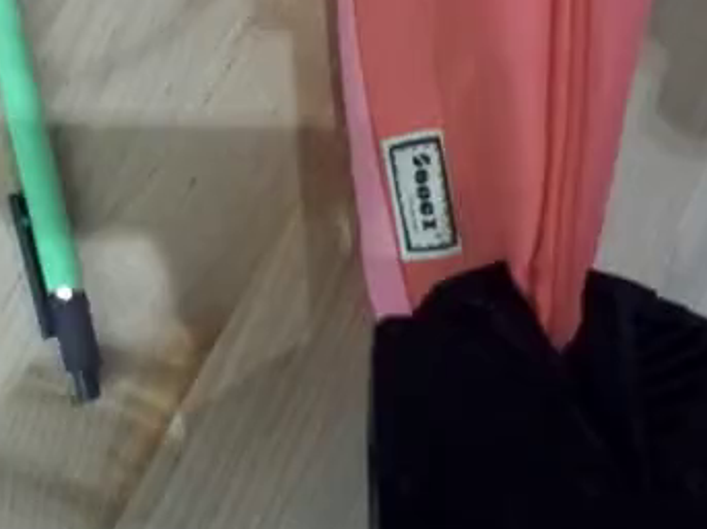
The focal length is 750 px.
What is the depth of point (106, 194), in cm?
22.9
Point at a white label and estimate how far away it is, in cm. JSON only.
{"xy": [421, 194], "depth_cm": 21.7}
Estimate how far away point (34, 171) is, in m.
0.217
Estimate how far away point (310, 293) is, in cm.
24.8
